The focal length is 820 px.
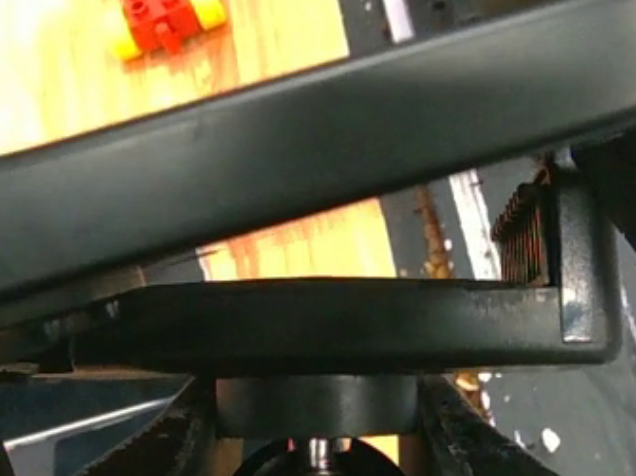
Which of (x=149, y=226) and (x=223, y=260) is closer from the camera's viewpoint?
(x=149, y=226)

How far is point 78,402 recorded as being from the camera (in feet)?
1.13

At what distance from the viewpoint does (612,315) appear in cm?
9.4

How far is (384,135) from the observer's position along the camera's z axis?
4.5 cm

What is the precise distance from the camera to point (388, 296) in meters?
0.09

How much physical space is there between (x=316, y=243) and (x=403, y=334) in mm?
273

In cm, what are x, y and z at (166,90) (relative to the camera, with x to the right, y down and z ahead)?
(-7.9, -7.7, 43.2)

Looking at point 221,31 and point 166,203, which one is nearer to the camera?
point 166,203

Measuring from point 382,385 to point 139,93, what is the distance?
0.36 metres

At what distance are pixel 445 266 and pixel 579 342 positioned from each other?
10.20 inches

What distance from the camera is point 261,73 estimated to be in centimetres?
42.4

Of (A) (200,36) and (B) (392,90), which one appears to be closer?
(B) (392,90)

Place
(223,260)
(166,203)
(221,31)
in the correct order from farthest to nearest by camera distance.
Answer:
1. (221,31)
2. (223,260)
3. (166,203)

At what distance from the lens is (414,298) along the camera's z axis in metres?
0.09

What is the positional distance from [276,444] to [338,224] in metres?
0.27

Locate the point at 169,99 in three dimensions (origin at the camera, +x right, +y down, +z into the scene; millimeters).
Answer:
(-76, -71, 428)

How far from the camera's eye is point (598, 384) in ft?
1.00

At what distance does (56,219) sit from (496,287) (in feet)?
0.20

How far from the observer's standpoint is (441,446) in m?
0.10

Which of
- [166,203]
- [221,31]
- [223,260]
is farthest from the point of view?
[221,31]

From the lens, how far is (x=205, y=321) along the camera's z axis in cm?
9.4

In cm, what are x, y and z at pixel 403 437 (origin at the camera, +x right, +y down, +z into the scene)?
(1.1, 2.7, 10.8)
